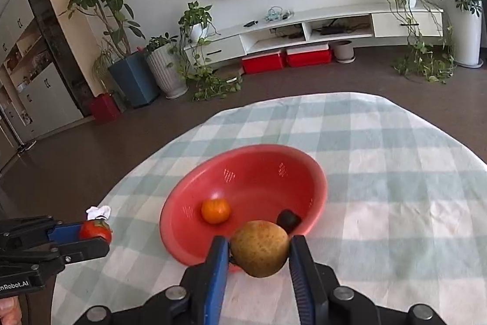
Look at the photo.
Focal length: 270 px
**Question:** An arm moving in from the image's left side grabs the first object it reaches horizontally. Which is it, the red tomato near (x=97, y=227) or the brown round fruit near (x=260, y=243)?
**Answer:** the red tomato

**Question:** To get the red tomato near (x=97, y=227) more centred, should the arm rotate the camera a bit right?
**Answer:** no

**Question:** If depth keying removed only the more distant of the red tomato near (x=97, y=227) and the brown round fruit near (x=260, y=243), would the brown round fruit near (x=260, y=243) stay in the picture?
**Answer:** yes

